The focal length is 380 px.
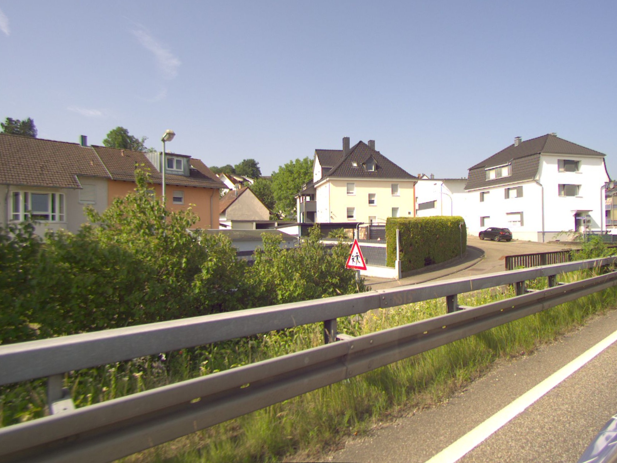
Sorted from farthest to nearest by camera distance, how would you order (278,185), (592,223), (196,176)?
(278,185)
(592,223)
(196,176)

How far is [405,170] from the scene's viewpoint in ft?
149

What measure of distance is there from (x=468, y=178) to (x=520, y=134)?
1392 cm

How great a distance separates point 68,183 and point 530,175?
44609 mm

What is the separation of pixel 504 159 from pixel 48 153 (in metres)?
47.6

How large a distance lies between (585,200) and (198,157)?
1729 inches

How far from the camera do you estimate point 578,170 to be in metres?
44.2

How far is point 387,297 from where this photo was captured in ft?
57.7

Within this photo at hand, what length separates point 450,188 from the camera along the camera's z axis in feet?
211

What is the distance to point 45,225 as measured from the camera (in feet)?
13.4

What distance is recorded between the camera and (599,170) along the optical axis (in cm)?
4501

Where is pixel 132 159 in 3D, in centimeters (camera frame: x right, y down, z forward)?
(-1344, -526, 2954)

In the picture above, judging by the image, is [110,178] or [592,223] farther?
[592,223]

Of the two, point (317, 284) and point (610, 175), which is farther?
point (610, 175)

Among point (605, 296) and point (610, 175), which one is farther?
point (610, 175)

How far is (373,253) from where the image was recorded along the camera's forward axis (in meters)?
24.7

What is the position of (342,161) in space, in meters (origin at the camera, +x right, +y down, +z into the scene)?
(4.04, -7.96, 44.87)

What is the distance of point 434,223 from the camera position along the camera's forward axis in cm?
2573

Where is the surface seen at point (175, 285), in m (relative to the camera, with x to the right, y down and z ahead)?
(-1.66, 0.65, 4.82)

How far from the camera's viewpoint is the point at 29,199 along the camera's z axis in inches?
876

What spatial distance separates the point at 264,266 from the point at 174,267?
1662mm

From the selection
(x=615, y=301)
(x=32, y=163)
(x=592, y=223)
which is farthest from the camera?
(x=592, y=223)

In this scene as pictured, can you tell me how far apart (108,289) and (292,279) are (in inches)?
97.6
